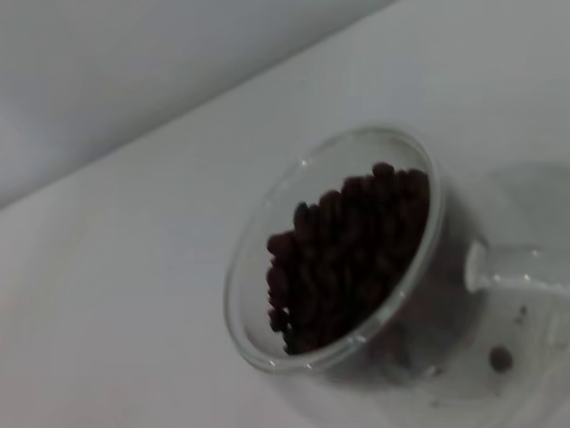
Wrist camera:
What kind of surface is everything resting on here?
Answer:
A plain white surface
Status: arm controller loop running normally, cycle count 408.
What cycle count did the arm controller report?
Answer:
408 cycles
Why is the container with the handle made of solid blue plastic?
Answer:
It isn't blue; the container is clear and see-through.
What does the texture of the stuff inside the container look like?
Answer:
Lumpy, like many small rounded pieces
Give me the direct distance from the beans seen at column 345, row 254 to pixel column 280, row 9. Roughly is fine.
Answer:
27 cm
